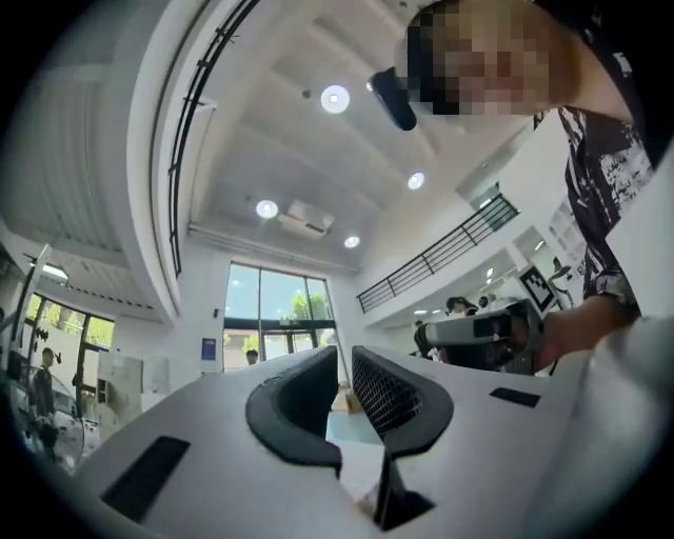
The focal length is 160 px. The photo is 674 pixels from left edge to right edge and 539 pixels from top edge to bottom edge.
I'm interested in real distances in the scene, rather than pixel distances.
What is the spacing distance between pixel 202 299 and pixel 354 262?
19.517 feet

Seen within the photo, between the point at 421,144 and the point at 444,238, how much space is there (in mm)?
3281

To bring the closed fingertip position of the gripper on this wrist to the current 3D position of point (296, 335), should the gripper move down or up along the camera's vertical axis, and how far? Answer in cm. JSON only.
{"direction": "down", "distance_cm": 200.6}

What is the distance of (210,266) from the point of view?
140.45 inches

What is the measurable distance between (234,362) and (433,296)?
602.7cm

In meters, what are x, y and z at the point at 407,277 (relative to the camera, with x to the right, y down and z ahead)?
(2.287, 0.317, 5.387)

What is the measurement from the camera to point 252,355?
88.84 inches

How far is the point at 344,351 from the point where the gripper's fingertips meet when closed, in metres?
5.658

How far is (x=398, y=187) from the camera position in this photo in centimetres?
542.6

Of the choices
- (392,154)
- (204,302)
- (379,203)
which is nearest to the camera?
(204,302)

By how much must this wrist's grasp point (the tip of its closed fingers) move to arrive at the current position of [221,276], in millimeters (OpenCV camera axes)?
(-3264, 161, 3595)

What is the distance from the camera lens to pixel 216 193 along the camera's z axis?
365.3cm

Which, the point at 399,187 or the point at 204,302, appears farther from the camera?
the point at 399,187

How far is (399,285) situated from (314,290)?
3.167 m

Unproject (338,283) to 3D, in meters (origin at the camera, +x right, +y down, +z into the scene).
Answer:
(-0.150, 0.641, 6.627)

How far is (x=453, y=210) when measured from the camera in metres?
4.490

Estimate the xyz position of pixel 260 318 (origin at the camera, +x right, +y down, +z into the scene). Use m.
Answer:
(-2.292, 1.410, 4.086)

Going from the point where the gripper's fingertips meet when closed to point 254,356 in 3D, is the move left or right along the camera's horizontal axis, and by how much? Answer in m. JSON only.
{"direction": "left", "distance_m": 1.475}

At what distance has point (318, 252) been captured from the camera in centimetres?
640.2

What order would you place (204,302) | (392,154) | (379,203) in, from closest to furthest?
1. (204,302)
2. (392,154)
3. (379,203)

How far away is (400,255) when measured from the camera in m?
5.692

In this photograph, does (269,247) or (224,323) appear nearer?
(224,323)

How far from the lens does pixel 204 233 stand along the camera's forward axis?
353.9 centimetres

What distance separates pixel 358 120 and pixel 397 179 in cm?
248.9

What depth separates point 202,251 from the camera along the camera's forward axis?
3580mm

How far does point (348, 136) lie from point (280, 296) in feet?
17.115
